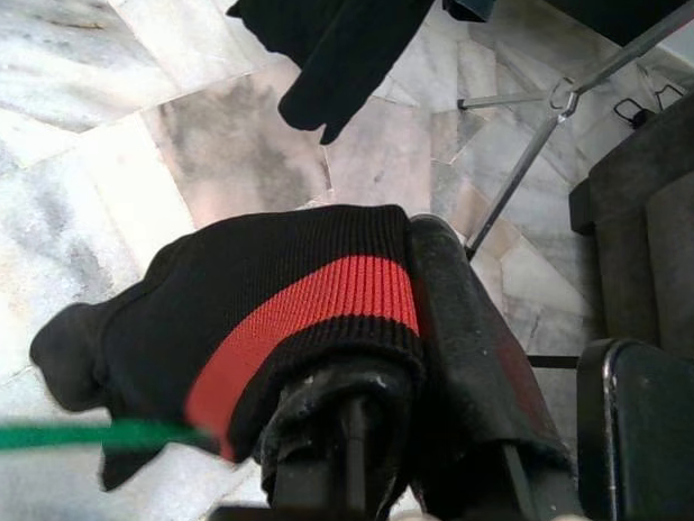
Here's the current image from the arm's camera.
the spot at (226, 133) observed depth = 83.6 cm.
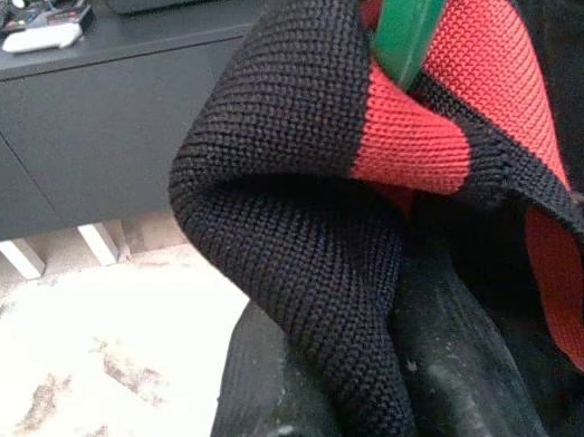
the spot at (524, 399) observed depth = 5.8 cm.
